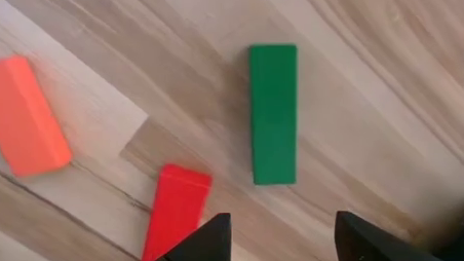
is the red block at x=184, y=184 left of my fingertips?
=> yes
Hey, in this wrist-cam shot, is the red block at x=184, y=184 down or up from the green block at x=273, y=58?
=> down
The red block at x=184, y=184: which way does the green block at x=273, y=58 have to move to get there, right or left?
=> left
Would the fingertips stop short of being level with the green block at x=273, y=58 if the gripper moved 20 cm the way it points?
=> no
Looking at this image, if the gripper moves 20 cm forward, will the fingertips stop short of the red block at x=184, y=184?
=> no
